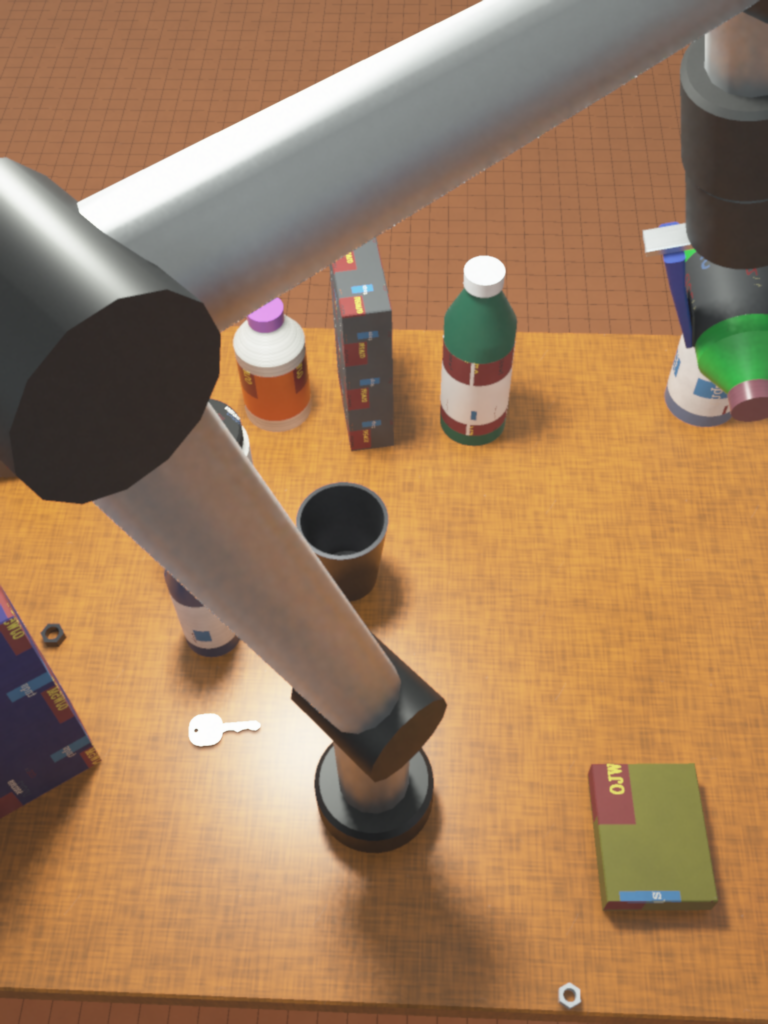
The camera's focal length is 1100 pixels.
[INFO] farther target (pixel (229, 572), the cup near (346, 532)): The cup near (346, 532)
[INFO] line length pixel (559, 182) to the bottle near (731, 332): 146 centimeters
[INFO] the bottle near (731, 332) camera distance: 69 centimeters
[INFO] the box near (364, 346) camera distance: 84 centimeters
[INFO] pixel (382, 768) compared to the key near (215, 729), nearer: Pixel (382, 768)
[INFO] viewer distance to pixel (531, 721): 81 centimeters
